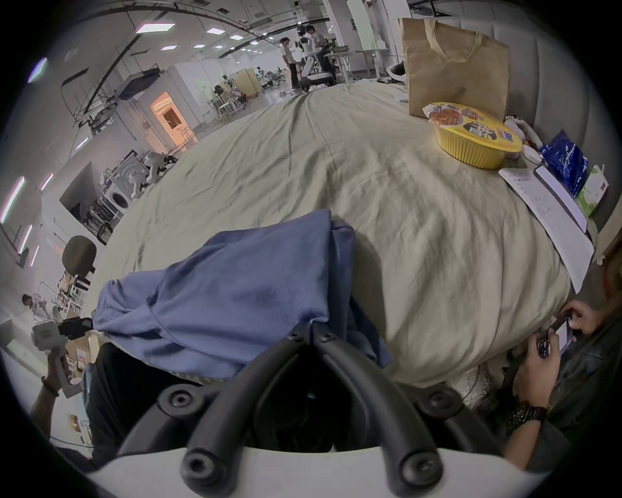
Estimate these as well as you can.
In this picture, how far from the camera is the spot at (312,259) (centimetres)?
about 15.0 cm
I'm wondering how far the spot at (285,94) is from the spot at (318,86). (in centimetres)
about 187.5 cm
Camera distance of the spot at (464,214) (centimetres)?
about 16.1 cm
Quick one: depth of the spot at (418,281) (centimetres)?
about 14.4 cm
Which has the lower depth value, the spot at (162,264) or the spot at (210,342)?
the spot at (210,342)
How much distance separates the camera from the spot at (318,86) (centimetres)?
about 243.1 cm
